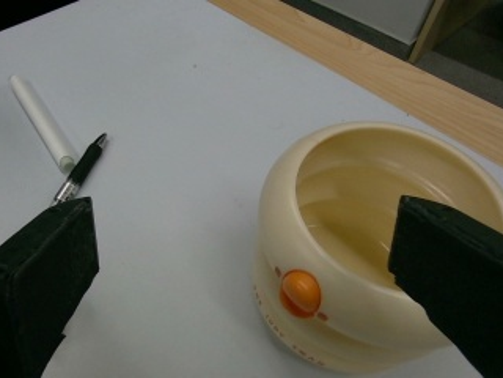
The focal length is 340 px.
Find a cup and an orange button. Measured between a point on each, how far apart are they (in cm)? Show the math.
Cup: pixel (340, 314), depth ≈ 12.2 cm
Orange button: pixel (301, 289), depth ≈ 12.3 cm
Gap across the image ≈ 1.6 cm
Depth gap = 12.3 − 12.2 = 0.1 cm
Total distance = √(gap across the image² + depth gap²) = √(1.6² + 0.1²) = 1.6 cm
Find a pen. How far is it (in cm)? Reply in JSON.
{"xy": [77, 175], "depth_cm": 26.4}
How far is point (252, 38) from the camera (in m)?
0.378
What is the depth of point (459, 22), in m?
1.317
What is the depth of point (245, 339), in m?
0.200
